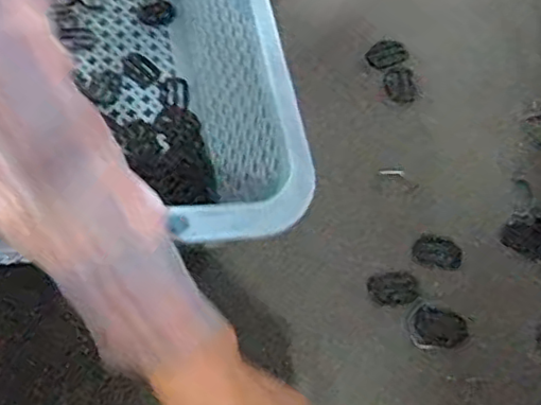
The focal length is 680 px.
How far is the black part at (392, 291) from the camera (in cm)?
48.9
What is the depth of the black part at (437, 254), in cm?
50.1
